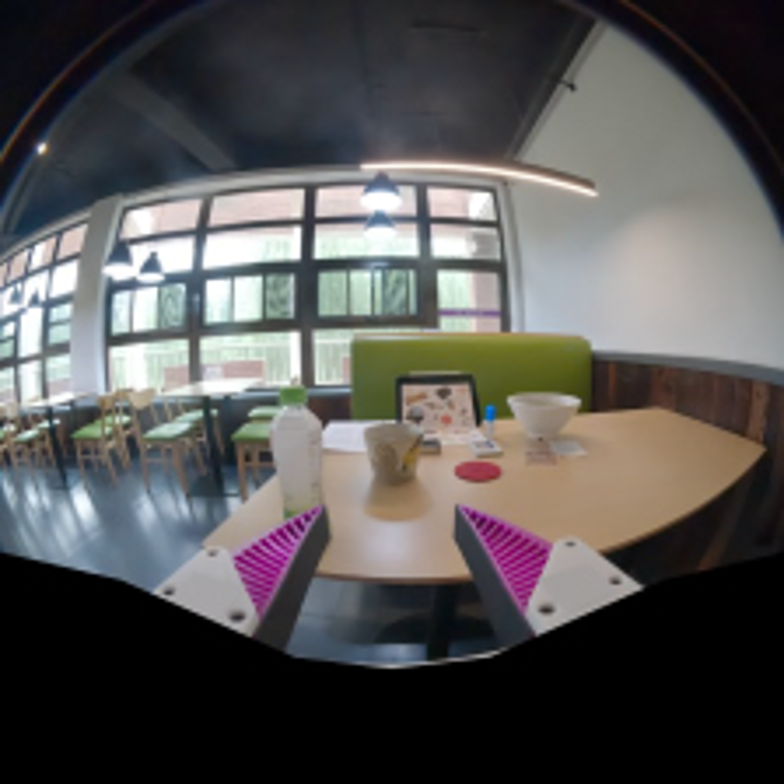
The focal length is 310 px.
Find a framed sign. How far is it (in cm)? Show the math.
Position in the image: (435, 400)
Endpoints: (397, 407), (474, 407)
Apparent span = 474 − 397 = 77 px
True span ≈ 23.2 cm
Depth = focal length × true span / apparent span = 310 × 23.2 / 77 = 93.4 cm
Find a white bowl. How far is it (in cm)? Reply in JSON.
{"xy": [544, 418], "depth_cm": 65.3}
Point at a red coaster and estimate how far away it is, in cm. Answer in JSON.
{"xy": [481, 467], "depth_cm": 55.5}
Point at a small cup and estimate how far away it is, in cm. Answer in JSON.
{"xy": [390, 449], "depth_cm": 49.2}
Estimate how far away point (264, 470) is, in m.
2.615
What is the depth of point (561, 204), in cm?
190.8
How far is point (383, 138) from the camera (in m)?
2.474
